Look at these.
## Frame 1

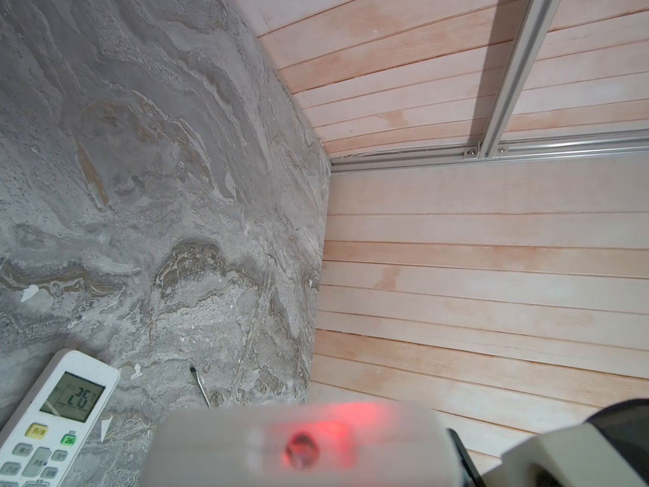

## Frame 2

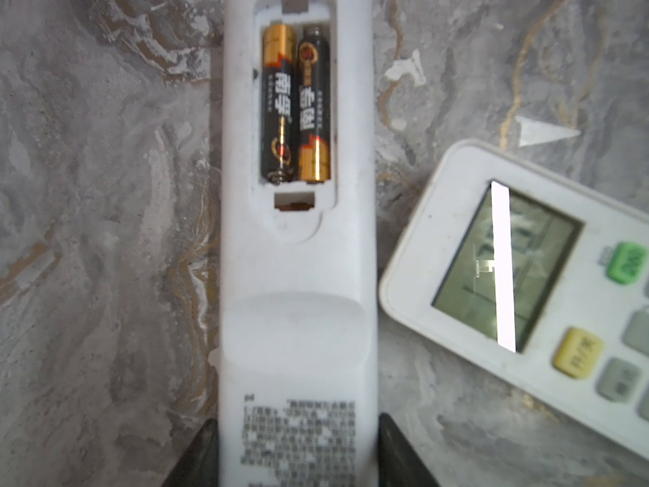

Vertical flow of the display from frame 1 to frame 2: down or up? up
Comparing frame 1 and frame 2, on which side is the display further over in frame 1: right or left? left
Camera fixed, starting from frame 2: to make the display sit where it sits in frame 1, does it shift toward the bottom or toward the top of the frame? toward the bottom
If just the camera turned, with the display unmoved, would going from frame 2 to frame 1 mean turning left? no
